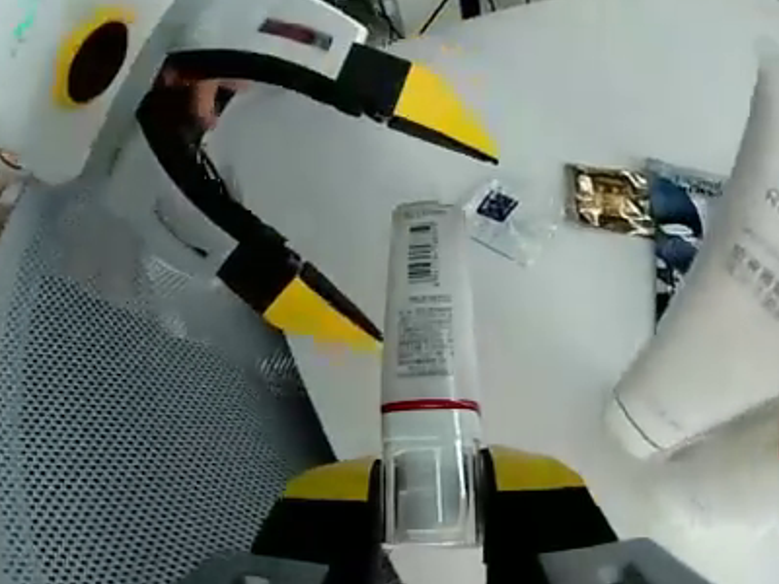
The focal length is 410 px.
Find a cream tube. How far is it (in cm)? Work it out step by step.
Position in the image: (431, 409)
Edges: (382, 373), (476, 373)
Size in the image = 476 - 382 = 94 px
True size ~ 2.7 cm
Distance from the camera = focal length * true size / size in the image = 410 * 2.7 / 94 = 11.8 cm
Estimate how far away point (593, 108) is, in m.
0.328
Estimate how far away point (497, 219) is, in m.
0.270
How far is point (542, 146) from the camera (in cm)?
30.6
